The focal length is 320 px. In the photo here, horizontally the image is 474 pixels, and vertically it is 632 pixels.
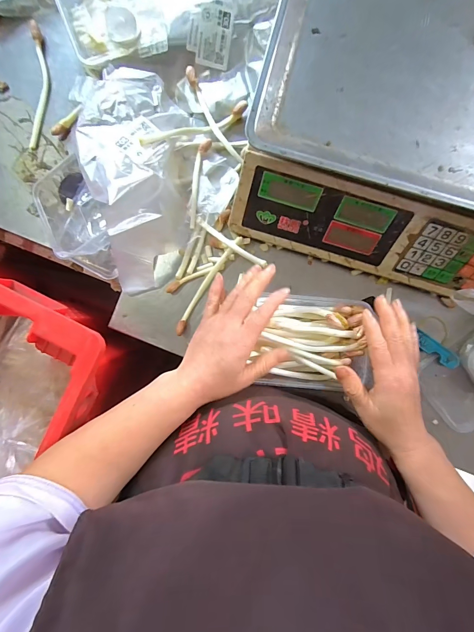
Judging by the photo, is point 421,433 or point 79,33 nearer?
point 421,433

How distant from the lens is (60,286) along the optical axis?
747mm

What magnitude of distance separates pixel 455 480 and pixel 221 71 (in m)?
0.543

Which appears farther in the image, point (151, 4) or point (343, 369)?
point (151, 4)

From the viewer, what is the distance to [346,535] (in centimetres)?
18.5

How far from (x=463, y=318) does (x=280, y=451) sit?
343mm

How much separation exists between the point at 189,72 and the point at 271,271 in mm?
276

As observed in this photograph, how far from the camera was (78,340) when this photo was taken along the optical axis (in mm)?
347

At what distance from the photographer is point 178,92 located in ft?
1.412

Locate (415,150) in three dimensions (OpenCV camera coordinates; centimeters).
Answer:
(18.1, -16.7, 32.4)

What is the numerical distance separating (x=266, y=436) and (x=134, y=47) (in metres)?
0.481

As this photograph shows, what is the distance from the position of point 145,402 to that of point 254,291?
6.28 inches

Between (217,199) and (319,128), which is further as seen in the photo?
(217,199)

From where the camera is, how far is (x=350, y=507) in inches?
7.90

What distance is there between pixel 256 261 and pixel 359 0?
0.910 ft

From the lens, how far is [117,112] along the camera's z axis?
1.168 ft

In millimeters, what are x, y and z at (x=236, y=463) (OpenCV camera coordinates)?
(0, 126, 272)

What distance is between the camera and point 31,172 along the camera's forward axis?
45.0 centimetres

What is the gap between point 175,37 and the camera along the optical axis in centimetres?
39.0

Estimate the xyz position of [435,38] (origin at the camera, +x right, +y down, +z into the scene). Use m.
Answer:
(0.200, -0.279, 0.322)

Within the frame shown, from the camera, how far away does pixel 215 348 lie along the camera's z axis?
0.327 meters
